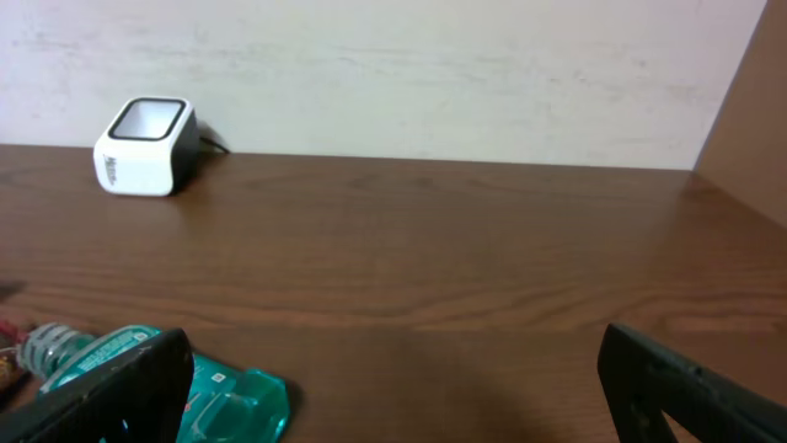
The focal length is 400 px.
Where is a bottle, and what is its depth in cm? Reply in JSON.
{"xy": [213, 382], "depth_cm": 23.1}
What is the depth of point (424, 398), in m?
0.263
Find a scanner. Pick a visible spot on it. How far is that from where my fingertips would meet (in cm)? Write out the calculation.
Where the fingertips would meet: at (389, 366), depth ≈ 9.5 cm
Scanner: at (145, 147), depth ≈ 45.1 cm
Forward = object depth − fingertip depth = 45.1 − 9.5 = 35.6 cm
Right of the fingertips ≈ -27.8 cm
Down from the fingertips ≈ -11.8 cm
Total distance = √(forward² + right² + down²) = √(35.6² + (-27.8)² + (-11.8)²) = 46.7 cm
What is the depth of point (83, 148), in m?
0.578
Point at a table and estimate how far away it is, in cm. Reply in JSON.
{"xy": [467, 257], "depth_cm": 40.1}
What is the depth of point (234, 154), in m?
0.587
